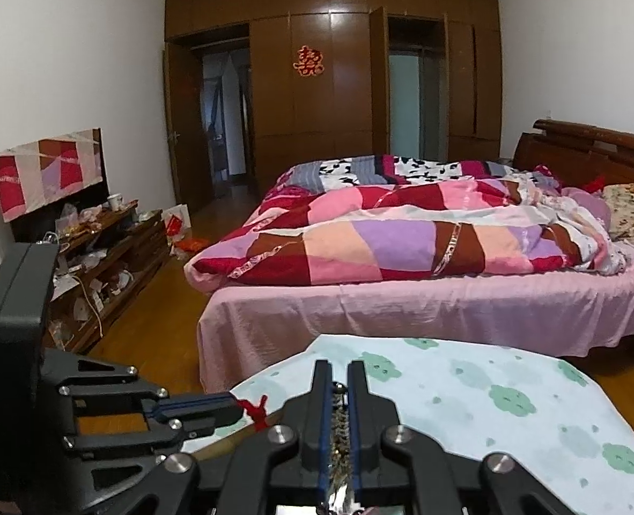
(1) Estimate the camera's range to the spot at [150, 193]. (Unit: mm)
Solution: Roughly 2720 millimeters
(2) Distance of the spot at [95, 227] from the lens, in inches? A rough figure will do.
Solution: Roughly 57 inches
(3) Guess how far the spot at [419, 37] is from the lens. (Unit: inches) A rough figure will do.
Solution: Roughly 118 inches
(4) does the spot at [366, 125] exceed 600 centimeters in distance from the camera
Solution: Nope
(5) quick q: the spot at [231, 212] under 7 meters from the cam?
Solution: Yep
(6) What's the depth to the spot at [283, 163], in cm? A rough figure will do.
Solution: Roughly 324 centimeters
